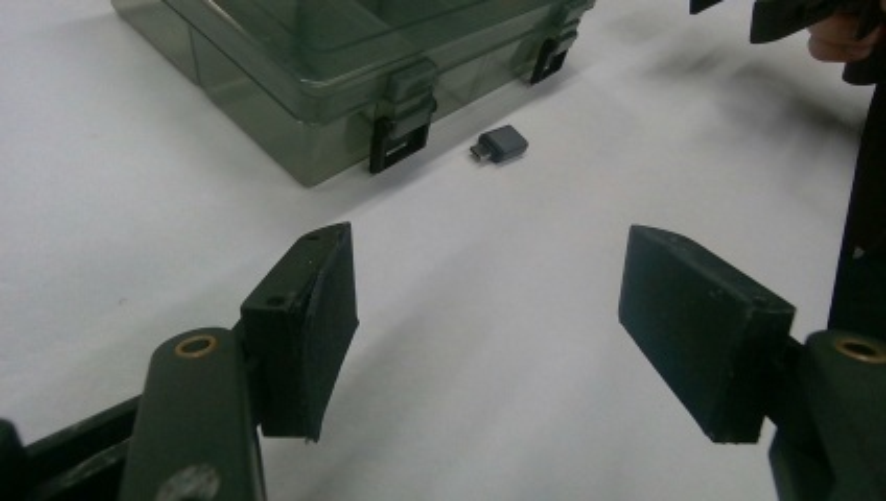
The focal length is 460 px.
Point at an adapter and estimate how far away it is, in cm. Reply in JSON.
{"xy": [498, 145], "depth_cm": 19.6}
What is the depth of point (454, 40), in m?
0.164
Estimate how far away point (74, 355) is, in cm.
11.3
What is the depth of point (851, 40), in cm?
28.5
